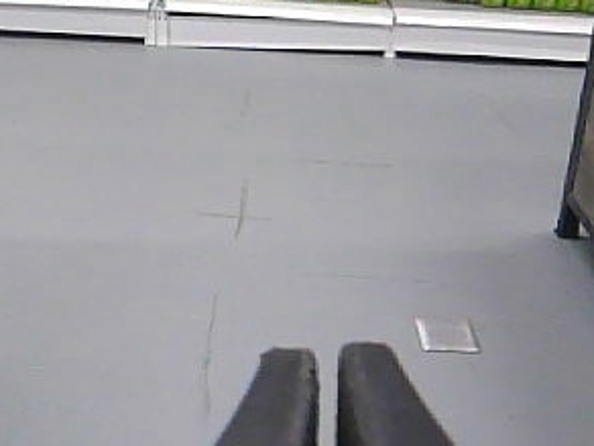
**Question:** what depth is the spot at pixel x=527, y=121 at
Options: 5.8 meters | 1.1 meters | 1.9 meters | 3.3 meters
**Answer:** 3.3 meters

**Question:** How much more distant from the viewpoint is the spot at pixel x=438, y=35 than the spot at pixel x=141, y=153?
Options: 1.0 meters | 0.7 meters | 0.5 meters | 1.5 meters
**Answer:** 1.0 meters

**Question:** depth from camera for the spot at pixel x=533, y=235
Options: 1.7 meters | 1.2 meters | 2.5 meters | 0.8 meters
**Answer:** 2.5 meters

